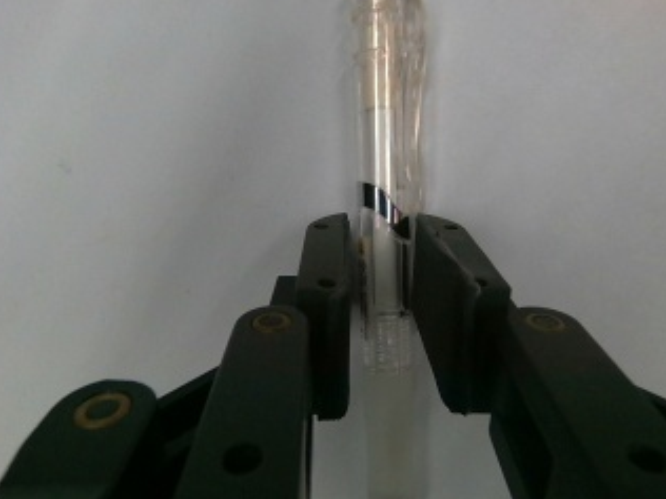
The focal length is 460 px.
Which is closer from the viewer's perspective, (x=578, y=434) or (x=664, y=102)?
(x=578, y=434)

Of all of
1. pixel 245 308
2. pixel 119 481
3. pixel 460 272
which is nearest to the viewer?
pixel 119 481

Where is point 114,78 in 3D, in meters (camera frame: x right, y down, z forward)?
(-0.054, -0.043, 0.115)

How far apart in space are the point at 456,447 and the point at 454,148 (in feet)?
0.25

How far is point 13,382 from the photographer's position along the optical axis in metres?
0.13

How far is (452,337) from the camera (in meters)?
0.08

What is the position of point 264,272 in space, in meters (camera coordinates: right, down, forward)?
(-0.017, 0.006, 0.118)

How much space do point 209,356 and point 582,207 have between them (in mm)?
101

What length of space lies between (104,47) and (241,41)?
35 mm

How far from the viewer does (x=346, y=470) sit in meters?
0.11

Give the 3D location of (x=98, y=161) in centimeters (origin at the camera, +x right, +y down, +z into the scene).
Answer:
(-6.0, -2.3, 11.8)

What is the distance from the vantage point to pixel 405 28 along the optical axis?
3.68 inches

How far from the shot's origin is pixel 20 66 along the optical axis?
11.7cm

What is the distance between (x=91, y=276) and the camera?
0.402 ft

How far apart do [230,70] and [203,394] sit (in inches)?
3.08

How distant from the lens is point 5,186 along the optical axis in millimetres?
122

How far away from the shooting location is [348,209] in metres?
0.10

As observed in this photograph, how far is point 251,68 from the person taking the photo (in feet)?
0.36

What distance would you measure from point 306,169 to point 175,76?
0.04 meters

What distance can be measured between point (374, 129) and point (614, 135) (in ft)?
0.19

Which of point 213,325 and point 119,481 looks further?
point 213,325

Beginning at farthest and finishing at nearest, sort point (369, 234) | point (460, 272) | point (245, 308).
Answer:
point (245, 308), point (369, 234), point (460, 272)

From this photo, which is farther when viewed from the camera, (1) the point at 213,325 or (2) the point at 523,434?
(1) the point at 213,325
